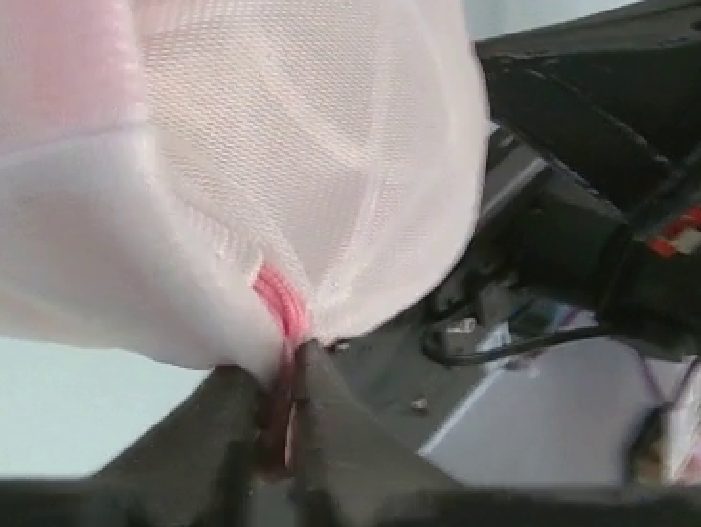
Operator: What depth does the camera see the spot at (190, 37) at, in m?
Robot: 0.125
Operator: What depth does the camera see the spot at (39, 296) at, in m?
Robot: 0.120
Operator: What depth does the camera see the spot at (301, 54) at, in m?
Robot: 0.139
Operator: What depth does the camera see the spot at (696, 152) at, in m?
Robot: 0.243
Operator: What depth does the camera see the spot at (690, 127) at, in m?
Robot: 0.242
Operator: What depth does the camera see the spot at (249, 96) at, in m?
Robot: 0.132
